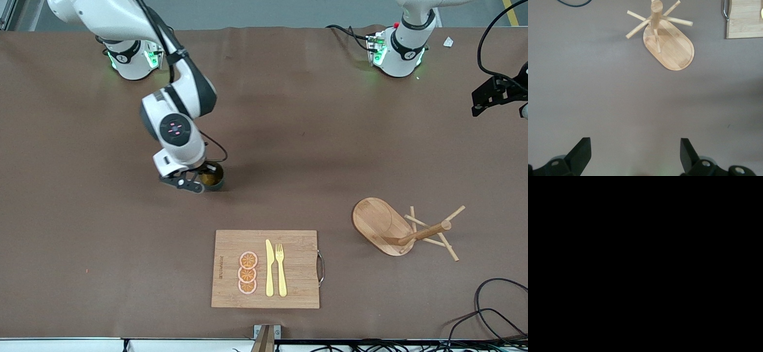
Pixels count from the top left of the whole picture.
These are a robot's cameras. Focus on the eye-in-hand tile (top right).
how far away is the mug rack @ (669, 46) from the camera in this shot Around 0.589 m.
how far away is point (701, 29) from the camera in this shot Around 0.581 m.
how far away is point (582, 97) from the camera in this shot Around 0.647 m.
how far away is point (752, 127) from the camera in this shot Around 0.641 m.
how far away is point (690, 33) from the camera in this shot Around 0.585 m.
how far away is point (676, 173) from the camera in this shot Around 0.694 m.
